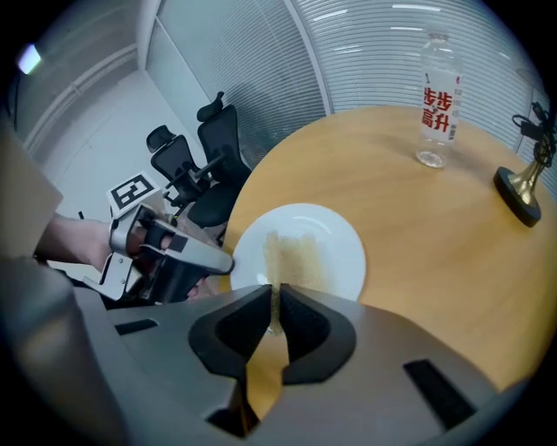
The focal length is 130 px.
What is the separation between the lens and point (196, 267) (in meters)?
0.133

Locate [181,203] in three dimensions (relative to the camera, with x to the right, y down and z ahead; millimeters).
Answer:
(-1142, -195, 1329)

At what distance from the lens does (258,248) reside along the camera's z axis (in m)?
0.171

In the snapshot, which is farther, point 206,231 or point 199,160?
point 199,160

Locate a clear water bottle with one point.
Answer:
(435,96)

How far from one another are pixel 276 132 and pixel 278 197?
1011 mm

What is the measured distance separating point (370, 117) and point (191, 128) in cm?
220.1

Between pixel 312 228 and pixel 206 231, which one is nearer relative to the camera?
pixel 312 228

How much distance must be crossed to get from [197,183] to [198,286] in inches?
56.29

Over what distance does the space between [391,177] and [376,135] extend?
0.562 feet

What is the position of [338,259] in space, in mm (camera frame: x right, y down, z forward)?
(62, 40, 126)

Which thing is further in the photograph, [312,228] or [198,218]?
[198,218]

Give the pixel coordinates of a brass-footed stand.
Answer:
[520,194]

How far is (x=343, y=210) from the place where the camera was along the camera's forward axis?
0.542ft

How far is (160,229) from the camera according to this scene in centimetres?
12.2

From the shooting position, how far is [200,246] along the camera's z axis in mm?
133

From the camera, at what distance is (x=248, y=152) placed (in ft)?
4.473

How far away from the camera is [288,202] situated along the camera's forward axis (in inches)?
8.44

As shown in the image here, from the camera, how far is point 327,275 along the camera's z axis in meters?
0.130
